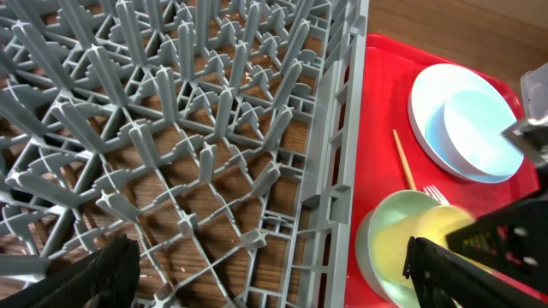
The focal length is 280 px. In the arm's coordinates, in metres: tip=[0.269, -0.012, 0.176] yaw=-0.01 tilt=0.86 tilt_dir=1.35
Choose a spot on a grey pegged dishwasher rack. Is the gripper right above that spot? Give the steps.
Grey pegged dishwasher rack: at (214, 128)
Spot straight below the gripper: (226, 260)
Gap right in the image ≈ -0.023 m
Gap up in the image ≈ 0.123 m
Image right, in the arm's axes = (cos(yaw), sin(yaw)) = (cos(-0.01), sin(-0.01)) = (1.000, -0.010)
Image up, in the arm's axes = (-sin(yaw), cos(yaw)) = (0.010, 1.000)
Move = gap right × image right + gap up × image up = -0.023 × (1.000, -0.010) + 0.123 × (0.010, 1.000) = (-0.022, 0.123) m
New position = tip + move = (0.269, -0.012) + (-0.022, 0.123) = (0.247, 0.111) m
Length of the move = √((-0.022)² + 0.123²) = 0.125 m
Lined up (within 0.02 m)? 0.125 ≥ 0.02, so no
